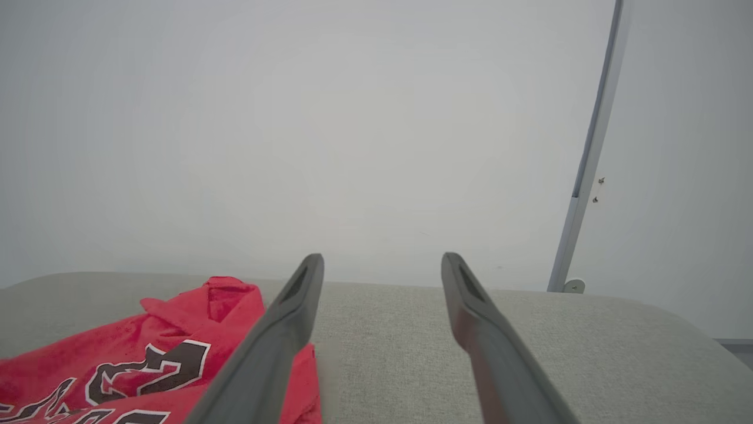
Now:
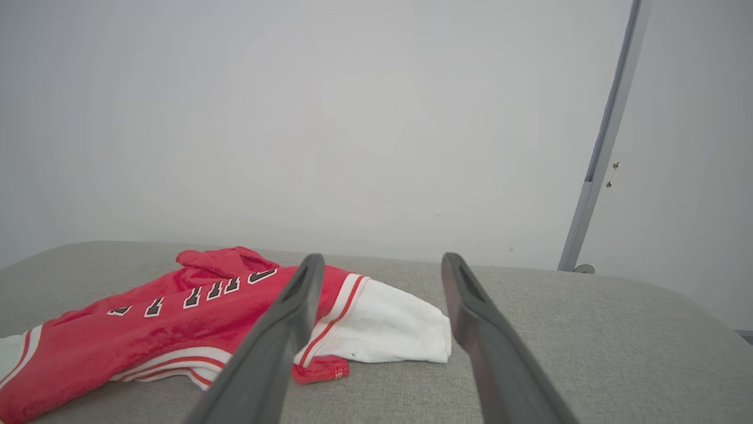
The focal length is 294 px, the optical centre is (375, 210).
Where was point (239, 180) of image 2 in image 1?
[218, 205]
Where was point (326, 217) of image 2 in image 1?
[310, 241]
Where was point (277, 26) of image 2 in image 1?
[254, 48]
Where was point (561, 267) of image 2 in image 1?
[551, 288]
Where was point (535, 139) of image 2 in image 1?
[520, 158]
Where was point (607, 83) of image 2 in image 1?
[590, 101]
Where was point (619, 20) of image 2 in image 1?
[599, 39]
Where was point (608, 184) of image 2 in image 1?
[594, 199]
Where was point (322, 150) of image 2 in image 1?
[304, 173]
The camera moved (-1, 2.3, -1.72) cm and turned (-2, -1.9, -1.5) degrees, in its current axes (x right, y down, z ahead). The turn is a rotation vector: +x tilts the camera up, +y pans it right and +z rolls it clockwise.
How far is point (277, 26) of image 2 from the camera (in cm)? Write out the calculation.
Match in image 1: (254, 48)
Lens distortion: small
With the camera's turn undone = (254, 48) rotated by (2, 1.9, 1.5) degrees = (267, 34)
Parallax in x = 267 - 277 = -10 px
Pixels from centre = 267 - 375 = -108 px
Depth = (focal length · move right - pixels from centre · move ahead) / parallax = (294 · (-1) - (-108) · (-1.72)) / (-10) = (-294 - 185.76) / (-10) = -479.76 / (-10) = 48.0 cm
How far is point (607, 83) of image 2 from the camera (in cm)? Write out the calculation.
Match in image 1: (590, 101)
Lens distortion: small
With the camera's turn undone = (590, 101) rotated by (2, 1.9, 1.5) degrees = (612, 92)
Parallax in y = 92 - 83 = 9 px, too small to triangulate
Depth by eye ≈ 45.3 cm
